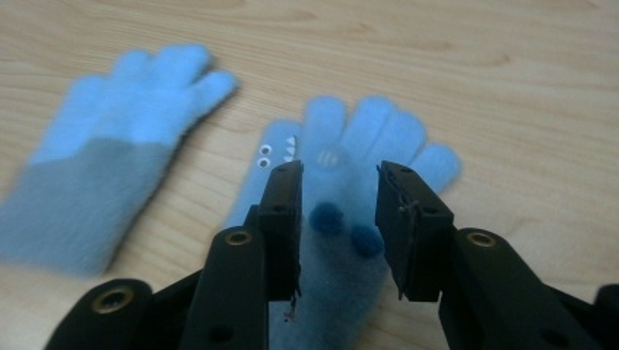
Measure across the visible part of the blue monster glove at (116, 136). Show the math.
Physical size ≈ 12.6 cm
Opposite edges: (26, 264), (182, 46)
Size in pixels = sqrt((182 - 26)^2 + (264 - 46)^2) = 268 px
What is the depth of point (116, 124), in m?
0.149
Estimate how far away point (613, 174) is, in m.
0.144
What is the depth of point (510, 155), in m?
0.150
